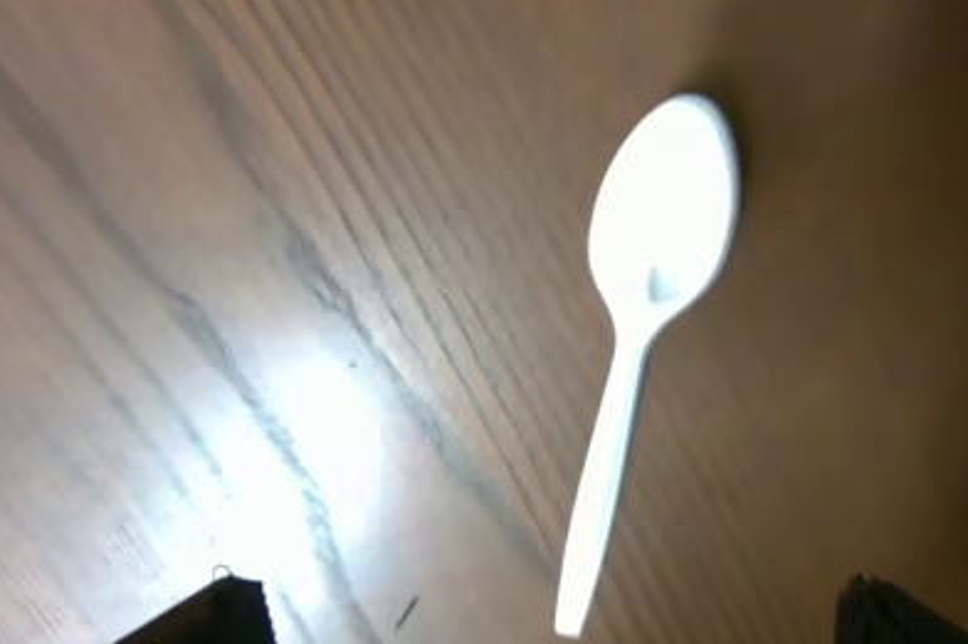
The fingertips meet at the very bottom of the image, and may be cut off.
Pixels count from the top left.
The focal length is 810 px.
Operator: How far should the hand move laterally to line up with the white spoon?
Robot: 34 millimetres to the right
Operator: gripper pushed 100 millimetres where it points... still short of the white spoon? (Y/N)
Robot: Y
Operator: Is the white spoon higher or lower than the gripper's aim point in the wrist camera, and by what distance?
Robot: 12 millimetres up
